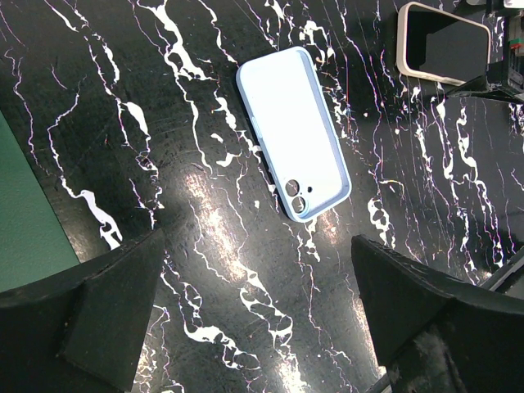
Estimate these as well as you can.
Operator: How long do you think the phone seen at (279,86) is in centimeters? Format: JSON
Robot: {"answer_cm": 15.1}
Operator: How far from the camera would you say the phone seen at (279,86) is in centimeters? Format: JSON
Robot: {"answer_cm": 28.8}
